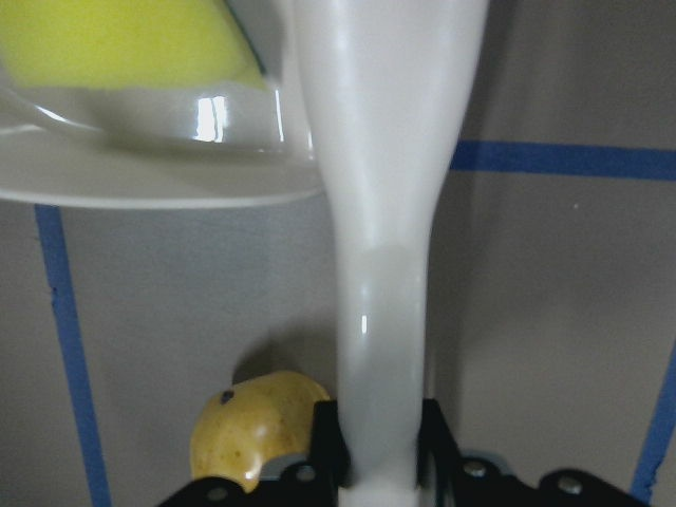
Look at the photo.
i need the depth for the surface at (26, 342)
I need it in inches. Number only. 8.5
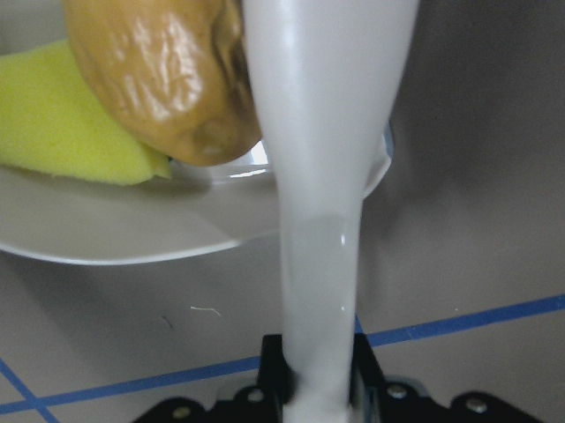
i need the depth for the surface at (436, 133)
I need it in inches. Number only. 6.7
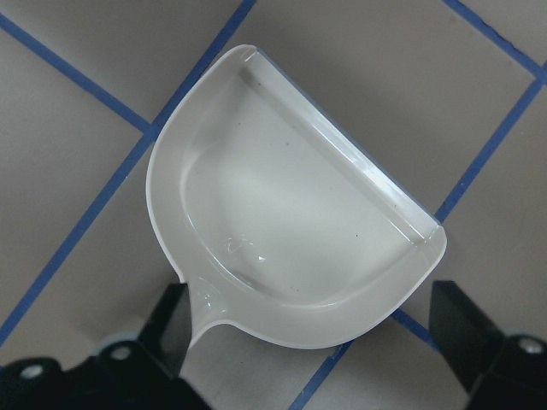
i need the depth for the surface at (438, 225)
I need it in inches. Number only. 13.4
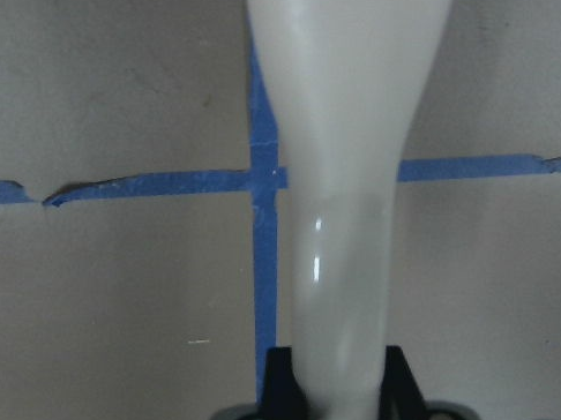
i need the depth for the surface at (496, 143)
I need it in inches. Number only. 7.8
